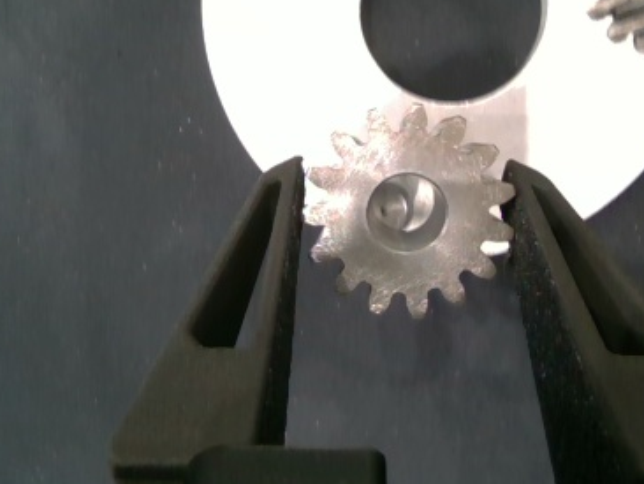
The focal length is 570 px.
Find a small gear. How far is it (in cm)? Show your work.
Pixel: (407, 220)
Endpoints: (402, 293), (418, 105)
Size in the image = sqrt((418 - 402)^2 + (293 - 105)^2) = 189 px
Physical size: about 3.7 cm
Depth = focal length * physical size / size in the image = 570 * 3.7 / 189 = 11.2 cm
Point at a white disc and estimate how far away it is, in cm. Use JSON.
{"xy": [583, 117], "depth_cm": 15.5}
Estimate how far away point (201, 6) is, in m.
0.161
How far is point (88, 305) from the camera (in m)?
0.179
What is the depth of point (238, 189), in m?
0.170
